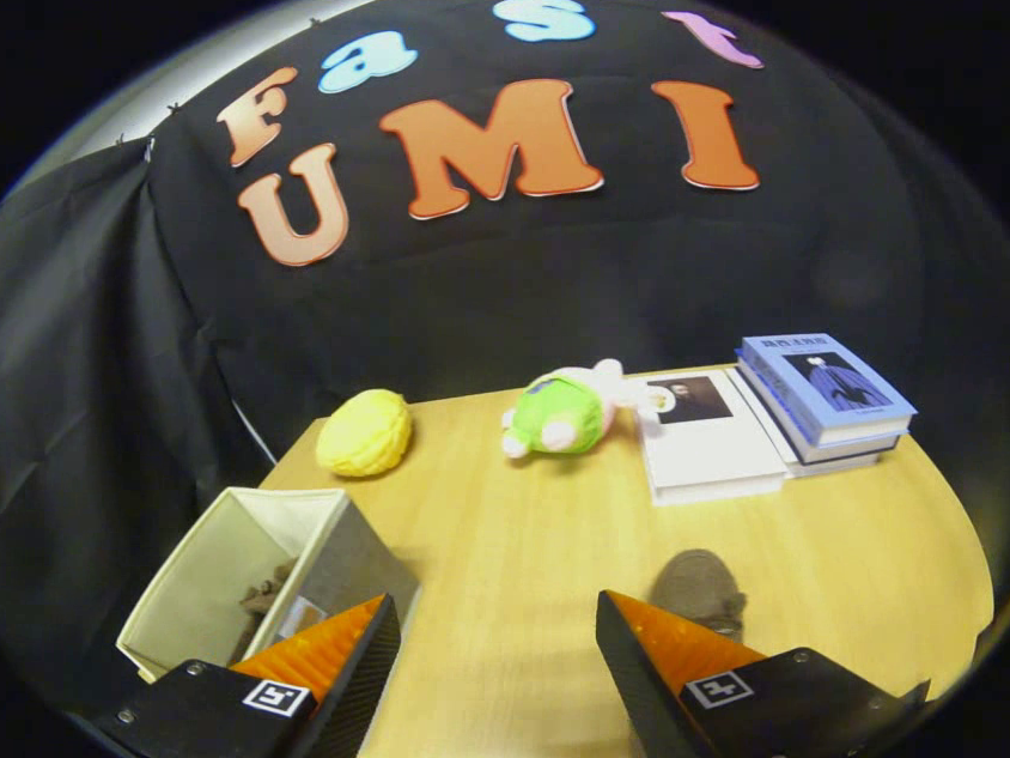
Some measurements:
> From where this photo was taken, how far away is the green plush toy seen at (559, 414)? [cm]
Close to 44.6 centimeters.
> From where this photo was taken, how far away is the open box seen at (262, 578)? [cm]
Close to 37.3 centimeters.
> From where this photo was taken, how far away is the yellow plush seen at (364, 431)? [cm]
Close to 56.0 centimeters.
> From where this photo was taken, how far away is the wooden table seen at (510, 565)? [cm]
Close to 39.9 centimeters.
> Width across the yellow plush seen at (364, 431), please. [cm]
14.8 centimeters, roughly.
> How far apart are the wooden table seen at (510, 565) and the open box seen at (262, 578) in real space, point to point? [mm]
roughly 291 millimeters
